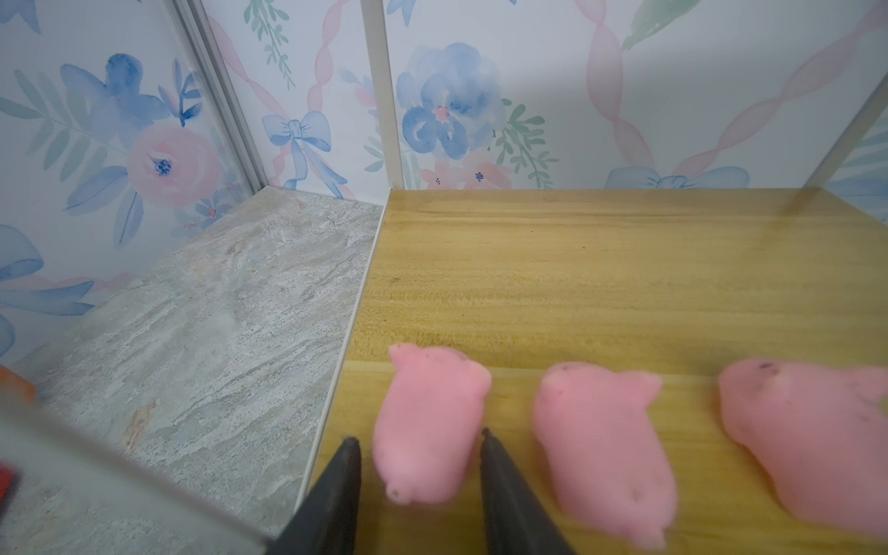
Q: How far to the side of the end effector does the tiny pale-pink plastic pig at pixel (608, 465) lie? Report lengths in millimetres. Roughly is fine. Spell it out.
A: Right by forty-eight millimetres.
